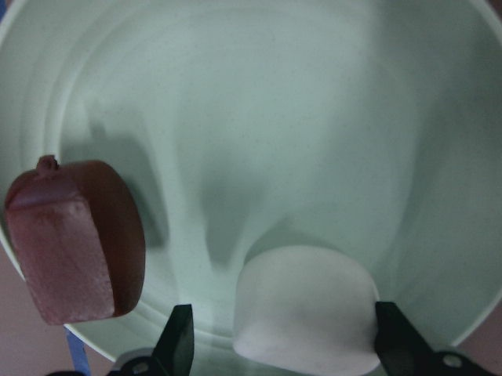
Reading the scene right to left like a line of text, which comes first, the white bun at (302,309) or the reddish-brown bun at (74,239)?
The white bun.
Moving sideways, through which edge could the reddish-brown bun at (74,239) leave the frame only after the longer trip: left or right?
Right.
